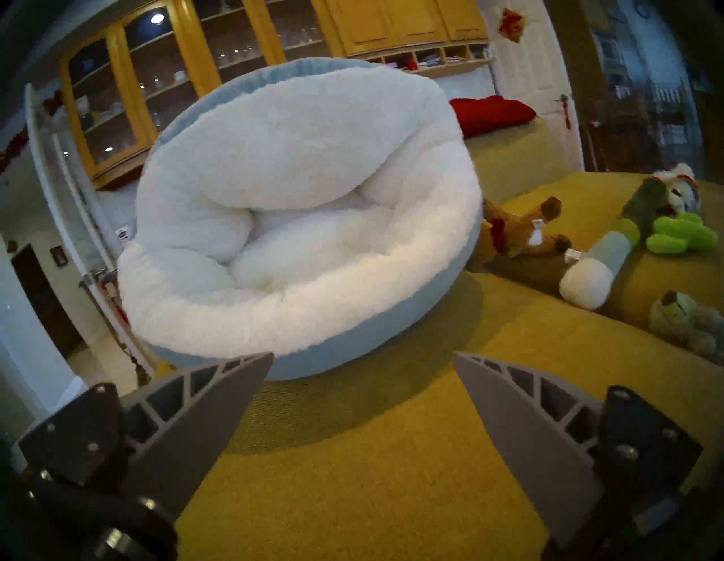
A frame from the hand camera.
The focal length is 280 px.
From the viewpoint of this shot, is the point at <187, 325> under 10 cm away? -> no
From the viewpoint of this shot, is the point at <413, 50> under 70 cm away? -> no
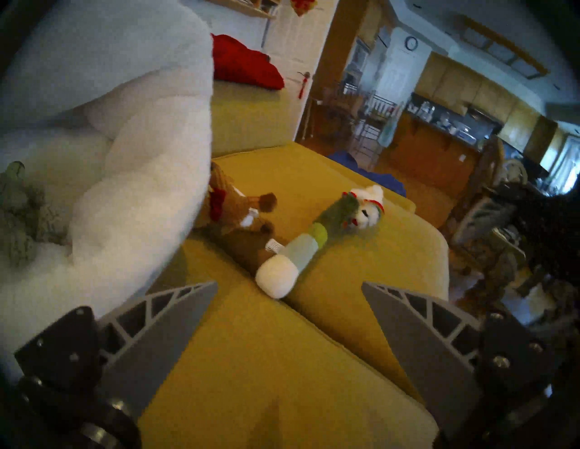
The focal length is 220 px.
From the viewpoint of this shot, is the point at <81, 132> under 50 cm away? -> yes
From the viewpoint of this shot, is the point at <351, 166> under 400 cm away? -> yes
